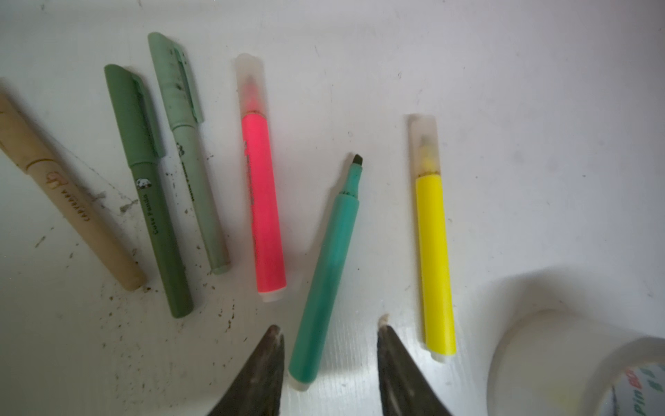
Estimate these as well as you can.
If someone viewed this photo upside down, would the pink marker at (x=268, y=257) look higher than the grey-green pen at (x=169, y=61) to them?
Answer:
yes
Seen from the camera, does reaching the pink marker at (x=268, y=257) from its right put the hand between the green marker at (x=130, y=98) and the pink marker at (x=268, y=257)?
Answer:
no
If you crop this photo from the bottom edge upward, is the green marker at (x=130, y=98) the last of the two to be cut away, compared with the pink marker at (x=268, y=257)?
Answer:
yes
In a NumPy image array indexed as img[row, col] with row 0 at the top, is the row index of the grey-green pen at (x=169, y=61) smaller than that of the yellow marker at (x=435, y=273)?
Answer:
yes
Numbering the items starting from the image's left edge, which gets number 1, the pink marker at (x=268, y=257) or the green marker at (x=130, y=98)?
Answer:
the green marker
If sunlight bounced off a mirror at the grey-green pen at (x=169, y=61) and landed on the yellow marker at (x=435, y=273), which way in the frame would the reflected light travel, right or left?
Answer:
right
